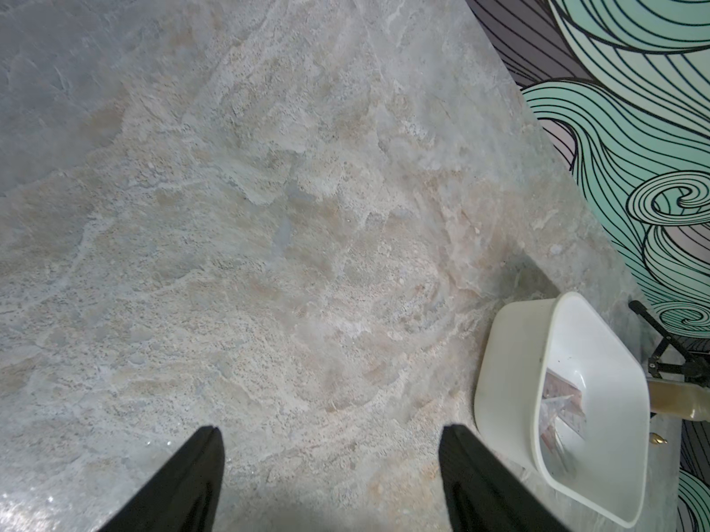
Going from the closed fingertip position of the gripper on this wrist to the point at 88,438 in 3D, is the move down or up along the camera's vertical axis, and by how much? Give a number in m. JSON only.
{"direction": "down", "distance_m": 0.030}

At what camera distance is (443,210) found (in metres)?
0.30

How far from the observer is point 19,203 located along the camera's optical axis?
0.13 meters

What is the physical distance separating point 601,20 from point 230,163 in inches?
17.51

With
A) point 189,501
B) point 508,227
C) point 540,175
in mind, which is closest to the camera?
point 189,501

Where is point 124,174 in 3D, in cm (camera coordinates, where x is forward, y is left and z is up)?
(15.8, 13.0, 4.8)

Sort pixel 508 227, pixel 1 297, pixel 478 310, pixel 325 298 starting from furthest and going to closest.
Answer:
pixel 508 227
pixel 478 310
pixel 325 298
pixel 1 297

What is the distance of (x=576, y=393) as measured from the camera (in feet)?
1.32

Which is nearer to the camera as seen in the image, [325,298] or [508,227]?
[325,298]

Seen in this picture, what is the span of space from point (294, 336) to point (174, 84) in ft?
0.55

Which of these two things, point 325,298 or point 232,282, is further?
point 325,298

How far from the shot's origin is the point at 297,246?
213 millimetres

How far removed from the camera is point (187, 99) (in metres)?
0.18

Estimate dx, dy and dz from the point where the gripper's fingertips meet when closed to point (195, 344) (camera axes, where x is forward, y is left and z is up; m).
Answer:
(0.076, 0.088, 0.008)

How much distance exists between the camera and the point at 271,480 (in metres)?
0.19

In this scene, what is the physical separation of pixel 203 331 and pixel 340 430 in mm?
119

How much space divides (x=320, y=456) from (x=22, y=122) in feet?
0.82

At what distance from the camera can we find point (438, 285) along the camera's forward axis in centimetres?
29.0

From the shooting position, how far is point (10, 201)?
0.13 metres

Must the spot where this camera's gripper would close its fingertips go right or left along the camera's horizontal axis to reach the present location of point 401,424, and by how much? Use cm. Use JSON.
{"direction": "right", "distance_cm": 4.5}

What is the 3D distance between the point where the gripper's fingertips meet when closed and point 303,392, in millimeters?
118

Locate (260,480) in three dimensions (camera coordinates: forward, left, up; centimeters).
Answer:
(18.3, 6.1, -12.8)

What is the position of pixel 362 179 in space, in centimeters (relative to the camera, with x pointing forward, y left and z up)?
(25.3, -0.5, 6.8)

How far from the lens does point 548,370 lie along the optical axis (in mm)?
375

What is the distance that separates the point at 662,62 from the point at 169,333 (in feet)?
1.87

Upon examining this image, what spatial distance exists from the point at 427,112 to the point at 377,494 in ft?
1.06
